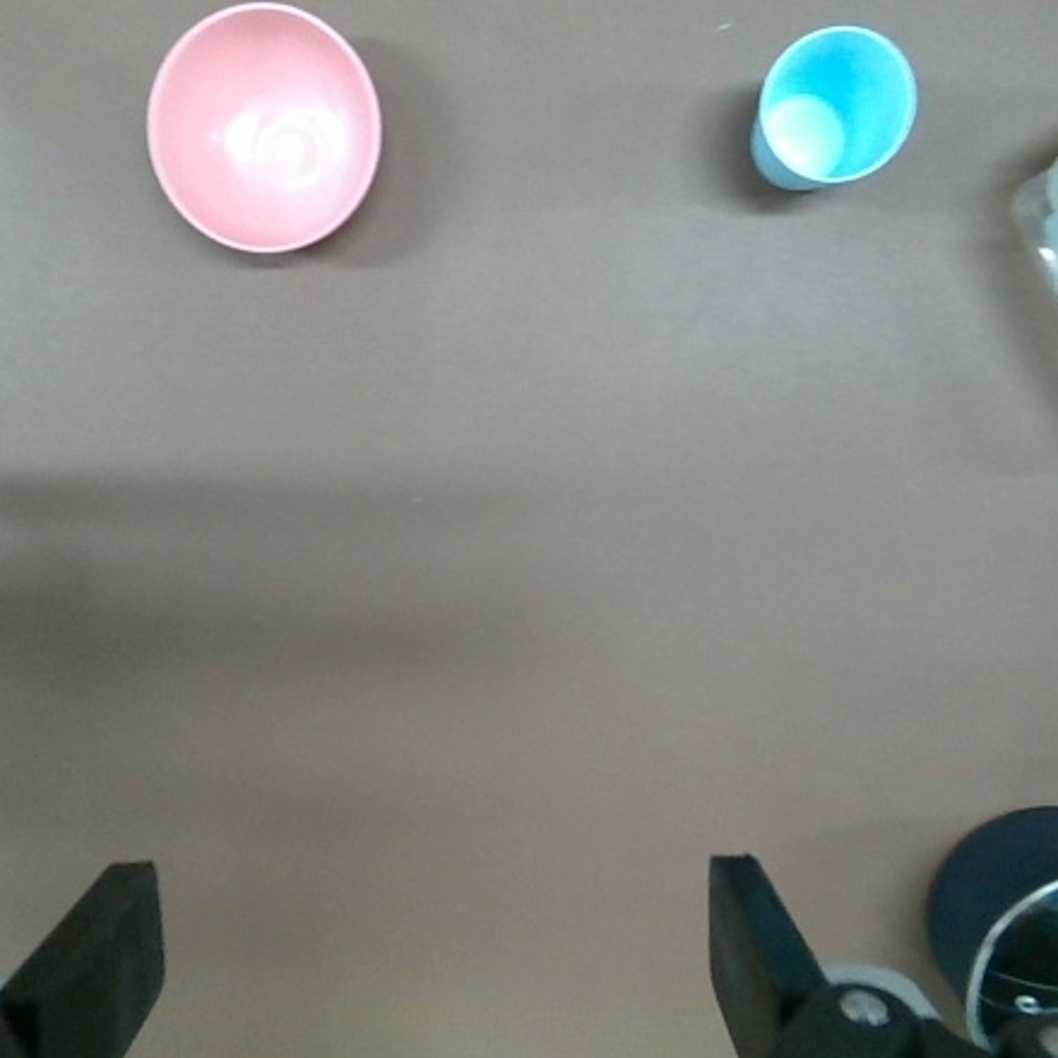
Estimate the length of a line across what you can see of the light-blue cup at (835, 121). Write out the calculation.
Physical size: about 8.4 cm
Edge pixels: (835, 27), (835, 183)
Apparent size = 183 - 27 = 156 px
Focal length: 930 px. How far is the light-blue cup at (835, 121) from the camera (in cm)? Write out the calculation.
Depth = focal length * physical size / apparent size = 930 * 8.4 / 156 = 50.1 cm
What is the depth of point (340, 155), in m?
0.56
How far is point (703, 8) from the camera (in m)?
0.54
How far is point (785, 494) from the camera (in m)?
0.59
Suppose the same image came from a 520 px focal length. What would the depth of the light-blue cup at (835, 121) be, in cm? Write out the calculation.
Depth = focal length * physical size / apparent size = 520 * 8.4 / 156 = 28.0 cm
